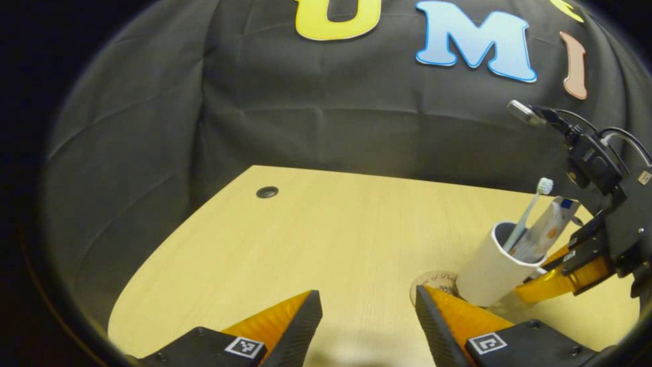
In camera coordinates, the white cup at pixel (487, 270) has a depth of 0.176 m.
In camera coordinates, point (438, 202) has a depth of 0.462 m.
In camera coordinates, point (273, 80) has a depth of 0.671 m.
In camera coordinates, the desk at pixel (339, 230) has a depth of 0.396 m.
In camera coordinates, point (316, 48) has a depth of 0.595 m.
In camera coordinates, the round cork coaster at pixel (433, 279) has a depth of 0.263 m.
